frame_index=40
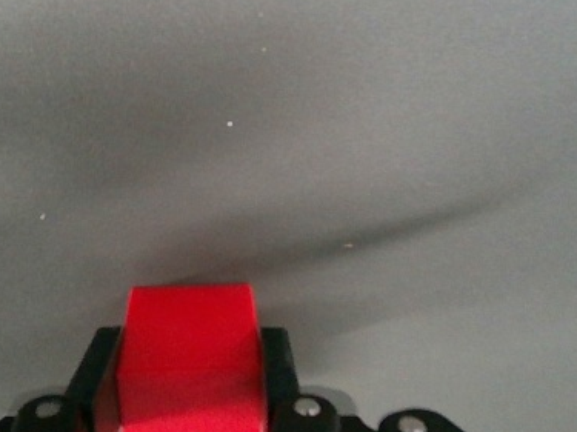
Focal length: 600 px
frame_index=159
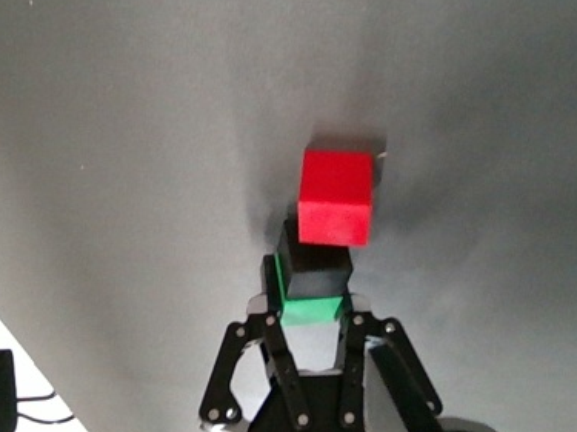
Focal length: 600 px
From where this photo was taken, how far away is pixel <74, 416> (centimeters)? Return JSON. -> {"result_cm": 73.0}
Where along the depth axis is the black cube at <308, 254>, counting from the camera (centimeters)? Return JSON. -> {"result_cm": 32.2}
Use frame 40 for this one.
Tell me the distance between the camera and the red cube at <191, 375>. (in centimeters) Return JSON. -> {"result_cm": 14.1}
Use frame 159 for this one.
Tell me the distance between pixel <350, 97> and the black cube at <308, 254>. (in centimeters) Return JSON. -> {"result_cm": 8.9}
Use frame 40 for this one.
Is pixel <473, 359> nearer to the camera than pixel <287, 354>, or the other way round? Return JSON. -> {"result": "pixel <287, 354>"}
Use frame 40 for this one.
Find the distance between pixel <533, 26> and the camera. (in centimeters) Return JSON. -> {"result_cm": 15.4}
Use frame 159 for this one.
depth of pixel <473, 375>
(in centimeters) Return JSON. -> {"result_cm": 50.9}
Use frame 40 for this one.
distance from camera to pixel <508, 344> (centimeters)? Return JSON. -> {"result_cm": 20.1}
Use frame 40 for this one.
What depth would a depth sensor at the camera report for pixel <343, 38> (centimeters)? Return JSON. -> {"result_cm": 14.6}
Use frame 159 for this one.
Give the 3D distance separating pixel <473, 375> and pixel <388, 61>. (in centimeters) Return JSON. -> {"result_cm": 33.2}
